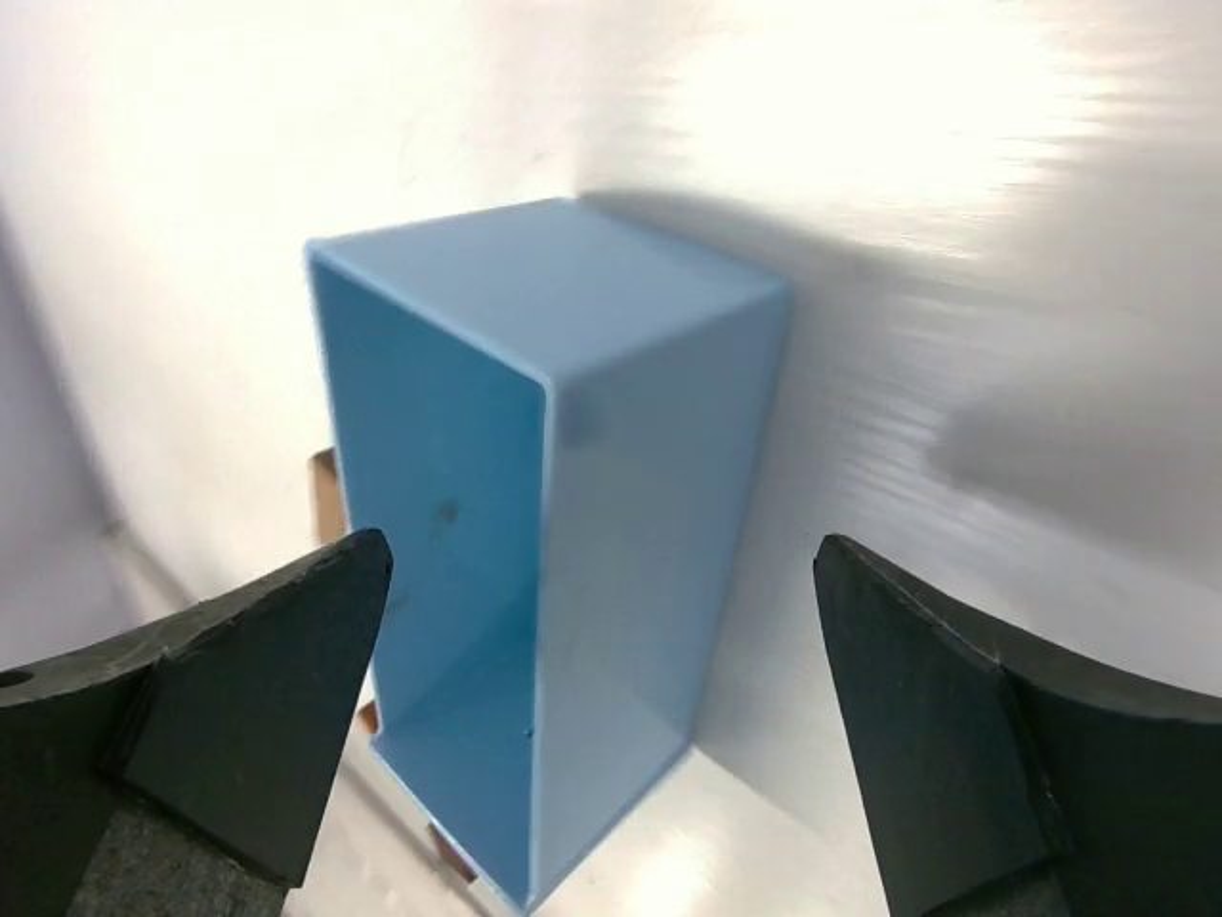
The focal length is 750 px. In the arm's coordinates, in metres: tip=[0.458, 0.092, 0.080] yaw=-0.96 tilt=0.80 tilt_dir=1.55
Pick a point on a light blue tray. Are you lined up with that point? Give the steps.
Light blue tray: pixel (548, 371)
Going straight down, the gripper lands at: (598, 549)
Gap right in the image ≈ 0.007 m (measured in the arm's xy plane; from this camera angle, the point appears left of the landing spot)
Gap up in the image ≈ 0.043 m
Image right, in the arm's axes = (cos(yaw), sin(yaw)) = (cos(-0.96), sin(-0.96)) = (0.574, -0.819)
Image up, in the arm's axes = (-sin(yaw), cos(yaw)) = (0.819, 0.574)
Move = gap right * image right + gap up * image up = 0.007 * (0.574, -0.819) + 0.043 * (0.819, 0.574) = (0.039, 0.019) m
Target = tip + move = (0.458, 0.092) + (0.039, 0.019) = (0.497, 0.111) m
Distance to move = sqrt(0.039^2 + 0.019^2) = 0.043 m
Lined up (within 0.02 m)? 0.043 >= 0.02, so no
